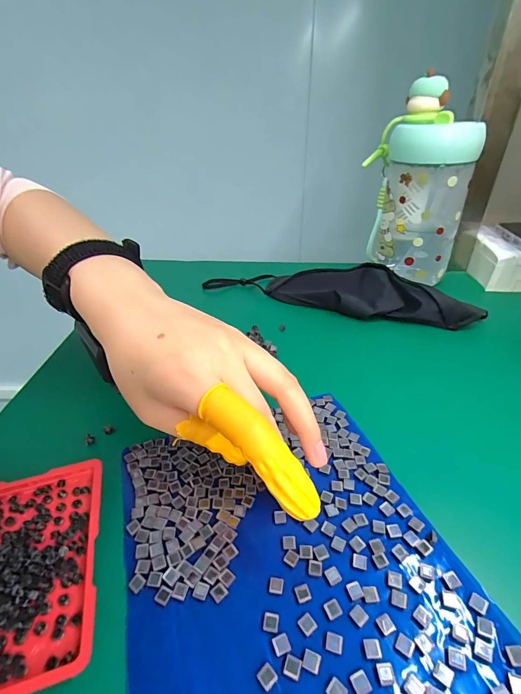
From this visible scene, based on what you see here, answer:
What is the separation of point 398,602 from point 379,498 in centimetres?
4.8

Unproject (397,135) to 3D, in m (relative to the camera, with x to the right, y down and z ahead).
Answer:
(0.140, -0.216, 0.352)

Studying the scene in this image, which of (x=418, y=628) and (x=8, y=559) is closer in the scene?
(x=418, y=628)

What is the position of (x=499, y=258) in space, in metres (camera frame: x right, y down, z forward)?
(0.259, -0.096, 0.375)

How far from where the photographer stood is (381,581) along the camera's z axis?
157mm

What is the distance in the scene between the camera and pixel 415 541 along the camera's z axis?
17.0cm

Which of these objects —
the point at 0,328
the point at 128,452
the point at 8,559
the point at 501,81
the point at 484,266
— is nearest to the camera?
the point at 8,559

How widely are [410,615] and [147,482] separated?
143mm

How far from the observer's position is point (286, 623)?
145 mm

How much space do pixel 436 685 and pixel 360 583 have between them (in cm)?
3.9

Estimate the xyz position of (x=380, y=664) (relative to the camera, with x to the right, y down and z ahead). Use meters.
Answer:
(0.046, 0.122, 0.133)

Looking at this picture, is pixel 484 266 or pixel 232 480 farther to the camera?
pixel 484 266

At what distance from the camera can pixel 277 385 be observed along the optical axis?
0.580 ft

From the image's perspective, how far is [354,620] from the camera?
0.14 metres

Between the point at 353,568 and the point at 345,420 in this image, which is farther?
the point at 345,420

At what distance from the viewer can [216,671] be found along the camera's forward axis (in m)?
0.13

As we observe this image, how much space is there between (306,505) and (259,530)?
49 millimetres

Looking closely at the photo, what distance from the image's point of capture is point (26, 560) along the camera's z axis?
0.536 feet

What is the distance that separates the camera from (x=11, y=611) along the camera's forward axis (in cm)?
14.8

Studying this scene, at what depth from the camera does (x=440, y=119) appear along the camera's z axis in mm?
319

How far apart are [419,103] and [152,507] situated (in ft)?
1.37

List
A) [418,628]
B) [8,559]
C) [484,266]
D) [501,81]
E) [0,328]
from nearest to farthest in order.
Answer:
[418,628] < [8,559] < [501,81] < [484,266] < [0,328]

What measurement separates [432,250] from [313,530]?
0.37 meters
